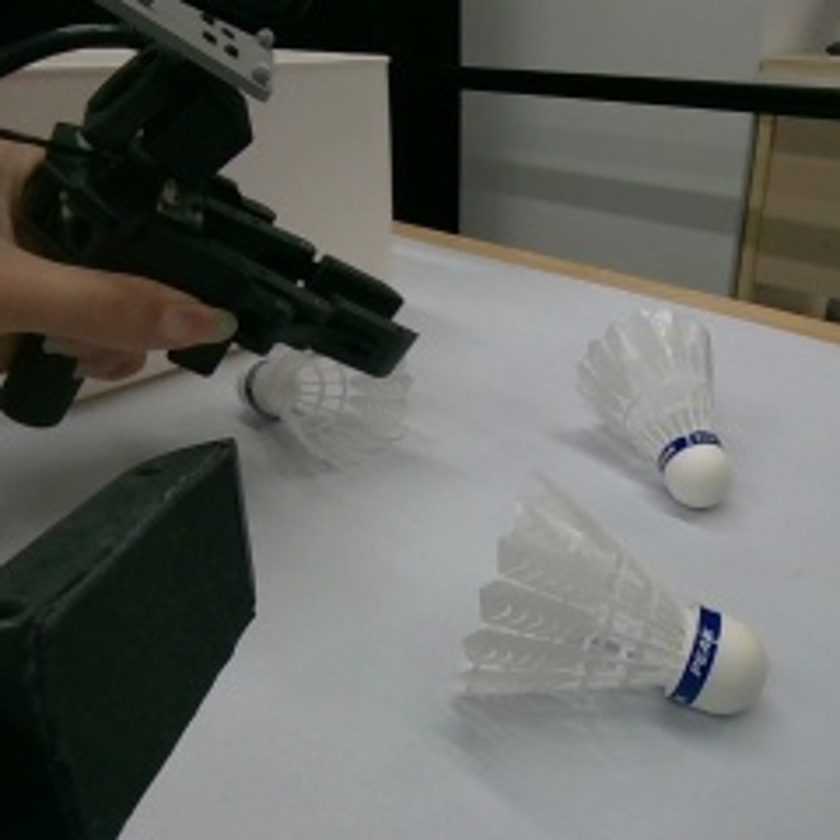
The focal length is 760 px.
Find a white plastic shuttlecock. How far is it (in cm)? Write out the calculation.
Pixel: (645, 379)
Edge pixels: (610, 329), (726, 451)
Span in the image = sqrt((726 - 610)^2 + (451 - 329)^2) = 168 px
Actual span ≈ 7.0 cm
Depth = focal length * actual span / span in the image = 760 * 7.0 / 168 = 31.7 cm
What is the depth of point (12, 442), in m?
0.331
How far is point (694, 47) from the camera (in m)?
1.409
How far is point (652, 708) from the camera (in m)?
0.205
